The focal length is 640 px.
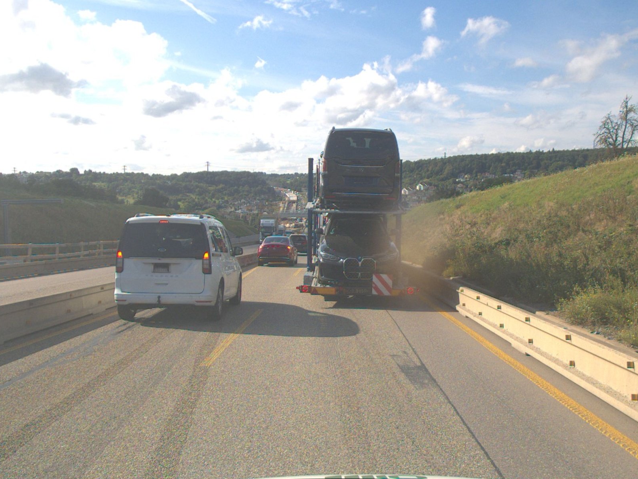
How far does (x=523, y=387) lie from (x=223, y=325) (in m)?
5.88

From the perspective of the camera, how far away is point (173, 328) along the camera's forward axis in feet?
34.9

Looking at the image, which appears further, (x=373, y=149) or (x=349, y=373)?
(x=373, y=149)

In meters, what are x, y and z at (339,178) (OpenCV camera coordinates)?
(0.44, -1.28, 14.29)

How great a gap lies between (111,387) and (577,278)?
10692 millimetres

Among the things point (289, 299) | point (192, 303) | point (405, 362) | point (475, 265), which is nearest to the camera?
point (405, 362)

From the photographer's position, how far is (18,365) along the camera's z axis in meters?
7.61

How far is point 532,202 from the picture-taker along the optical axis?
44106 millimetres

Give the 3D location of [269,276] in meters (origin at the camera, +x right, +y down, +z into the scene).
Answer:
(-1.84, 1.30, 23.92)

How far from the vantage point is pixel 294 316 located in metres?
12.3

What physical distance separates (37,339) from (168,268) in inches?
86.0

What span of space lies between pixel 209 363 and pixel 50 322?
3.91 metres

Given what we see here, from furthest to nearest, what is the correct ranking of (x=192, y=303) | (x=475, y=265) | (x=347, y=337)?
(x=475, y=265) > (x=192, y=303) > (x=347, y=337)

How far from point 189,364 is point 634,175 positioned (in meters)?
31.4

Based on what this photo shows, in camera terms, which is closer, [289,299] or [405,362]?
[405,362]

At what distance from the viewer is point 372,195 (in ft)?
46.8

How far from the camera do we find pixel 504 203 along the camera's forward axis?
47524 millimetres

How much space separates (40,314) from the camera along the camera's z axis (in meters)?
10.2

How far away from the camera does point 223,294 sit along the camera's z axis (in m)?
11.8

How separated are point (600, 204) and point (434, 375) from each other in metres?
23.7

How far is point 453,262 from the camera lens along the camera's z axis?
23.8 m

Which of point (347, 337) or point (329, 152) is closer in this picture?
point (347, 337)

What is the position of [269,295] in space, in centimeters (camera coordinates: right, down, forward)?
(-128, 136, 1663)
